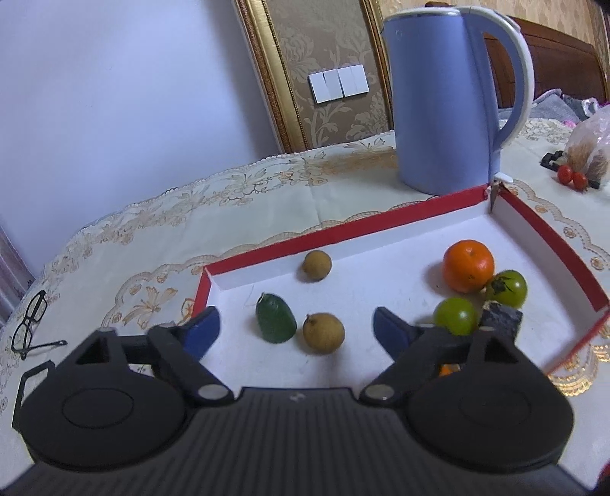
Query: Is pixel <491, 116> or pixel <305, 131> the nearer one?
Result: Pixel <491, 116> is in front.
Query: What's the spatial distance between pixel <305, 131> and pixel <453, 154>? Round it.
Result: That's roughly 57 cm.
Query: Say which is more distant from the camera: pixel <320, 44> or pixel <328, 365>.
Result: Pixel <320, 44>, it's more distant.
Query: Depth estimate for pixel <291, 57>, please. Round it.
Result: The camera is 67 cm from pixel <291, 57>.
Query: Need depth of pixel <453, 154> from the camera. Round it.
Result: About 28 cm from the camera.
Query: How far does the camera sit from pixel <280, 162>? Round it.
Result: 55 cm or so.
Query: Next, the distance between pixel <328, 365> and pixel <491, 116>. Round it.
Result: Somewhere around 31 cm.
